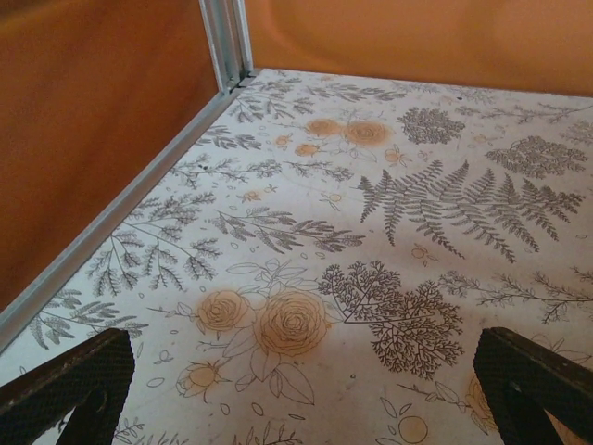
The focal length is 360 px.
(1) Could you estimate how far pixel (x=567, y=310) is from the camera? Use mm. No need to be exact.
Solution: 193 mm
(2) How far is pixel (x=469, y=378) from where the picture was taken? Use mm. No need to be exact.
Solution: 172 mm
(3) Please compute the straight-line distance between pixel (x=469, y=378) and pixel (x=286, y=143). Use mm. No need to be exact.
Solution: 227 mm
(4) How much distance lies between pixel (x=309, y=271) and pixel (x=298, y=119), point to point? Use mm. No need to be exact.
Solution: 181 mm
